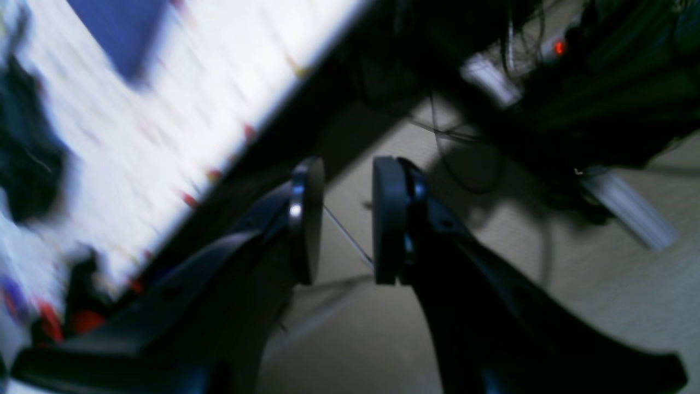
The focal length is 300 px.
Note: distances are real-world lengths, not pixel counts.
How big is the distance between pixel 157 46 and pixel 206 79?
4.9cm

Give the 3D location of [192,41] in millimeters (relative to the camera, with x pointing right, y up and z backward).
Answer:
(-108, 104, -195)

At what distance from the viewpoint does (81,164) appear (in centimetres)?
26.2

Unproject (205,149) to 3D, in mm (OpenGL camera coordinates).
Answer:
(-105, 36, -208)

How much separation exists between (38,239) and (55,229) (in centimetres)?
4.8

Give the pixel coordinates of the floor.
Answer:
[594, 290]

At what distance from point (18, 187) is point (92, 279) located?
10.3 centimetres

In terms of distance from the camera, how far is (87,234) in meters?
0.284

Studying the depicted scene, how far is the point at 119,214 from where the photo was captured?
0.259m

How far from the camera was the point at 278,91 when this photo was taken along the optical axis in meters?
0.179

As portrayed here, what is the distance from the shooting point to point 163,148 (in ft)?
0.735

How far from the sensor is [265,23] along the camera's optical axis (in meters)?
0.171

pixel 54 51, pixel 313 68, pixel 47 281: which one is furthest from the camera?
pixel 47 281

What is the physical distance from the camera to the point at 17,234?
0.339 m

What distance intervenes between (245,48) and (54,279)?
0.359 m

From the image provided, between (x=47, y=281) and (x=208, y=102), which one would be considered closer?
(x=208, y=102)

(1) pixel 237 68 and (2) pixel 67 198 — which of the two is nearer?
(1) pixel 237 68

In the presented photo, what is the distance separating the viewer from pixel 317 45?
0.541 ft
